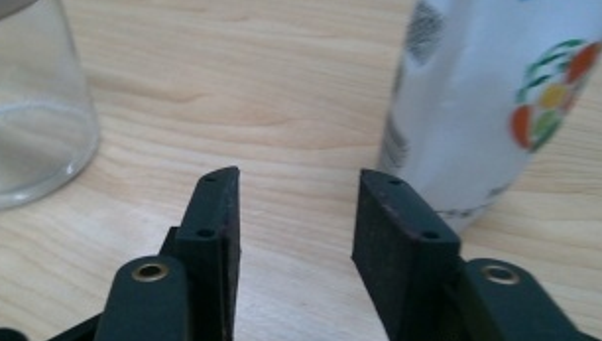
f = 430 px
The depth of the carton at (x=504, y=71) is 122mm.
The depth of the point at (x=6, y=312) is 134mm.
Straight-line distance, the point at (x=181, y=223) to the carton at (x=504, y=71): 96mm.
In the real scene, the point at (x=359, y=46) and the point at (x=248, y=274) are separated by 187mm, point to point.
